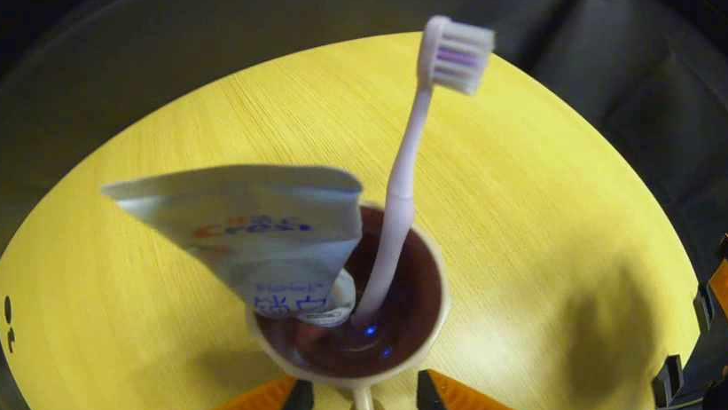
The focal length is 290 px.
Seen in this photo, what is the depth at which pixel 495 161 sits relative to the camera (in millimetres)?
246

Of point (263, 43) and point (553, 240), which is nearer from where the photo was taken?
point (553, 240)

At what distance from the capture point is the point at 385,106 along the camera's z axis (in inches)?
10.76

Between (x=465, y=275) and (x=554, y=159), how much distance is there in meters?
0.20

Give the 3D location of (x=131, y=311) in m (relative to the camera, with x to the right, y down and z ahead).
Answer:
(-0.196, 0.089, 0.161)

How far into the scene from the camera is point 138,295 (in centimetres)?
16.8

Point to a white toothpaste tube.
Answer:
[264,232]

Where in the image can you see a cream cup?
(415, 298)

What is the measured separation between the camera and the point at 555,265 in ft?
0.63

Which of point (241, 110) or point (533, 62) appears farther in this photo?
point (533, 62)

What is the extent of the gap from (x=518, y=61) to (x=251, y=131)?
63.2 centimetres

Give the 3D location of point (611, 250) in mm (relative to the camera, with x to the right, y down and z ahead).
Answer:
(254, 39, 207)

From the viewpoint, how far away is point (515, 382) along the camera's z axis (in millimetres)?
143

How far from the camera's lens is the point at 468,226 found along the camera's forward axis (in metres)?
0.20

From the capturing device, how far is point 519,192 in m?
0.23

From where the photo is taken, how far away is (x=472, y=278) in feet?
0.60

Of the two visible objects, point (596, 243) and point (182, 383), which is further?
point (596, 243)

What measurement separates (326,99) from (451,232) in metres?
0.19

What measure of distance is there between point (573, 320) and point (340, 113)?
0.30 meters

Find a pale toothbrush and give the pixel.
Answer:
(406, 165)
